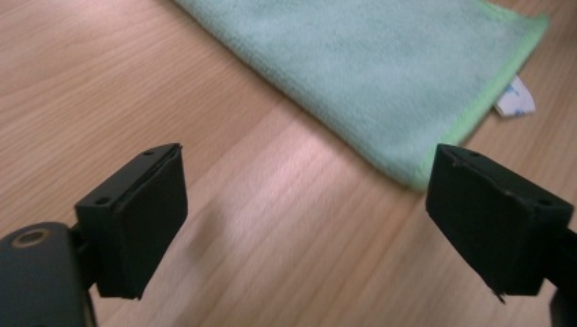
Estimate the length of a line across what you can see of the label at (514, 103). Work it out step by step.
Actual size ≈ 1.5 cm
Opposite edges: (505, 90), (523, 115)
Size in the image = √((523 - 505)² + (115 - 90)²) = 31 px
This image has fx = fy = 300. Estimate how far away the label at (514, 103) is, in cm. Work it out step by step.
Depth = focal length × actual size / size in the image = 300 × 1.5 / 31 = 14.5 cm
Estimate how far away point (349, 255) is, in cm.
11.2
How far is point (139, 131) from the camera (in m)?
0.132
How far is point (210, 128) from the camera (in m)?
0.133
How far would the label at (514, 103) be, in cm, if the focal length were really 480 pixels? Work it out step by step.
Depth = focal length × actual size / size in the image = 480 × 1.5 / 31 = 23.2 cm
